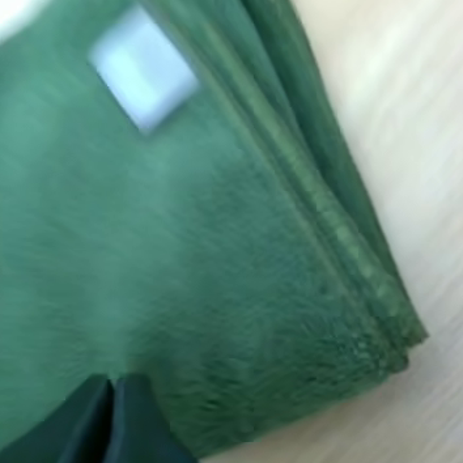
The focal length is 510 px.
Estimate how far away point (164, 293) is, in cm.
14.6
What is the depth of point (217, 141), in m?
0.147
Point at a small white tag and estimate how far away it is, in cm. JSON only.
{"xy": [141, 67], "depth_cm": 16.2}
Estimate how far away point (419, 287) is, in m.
0.143
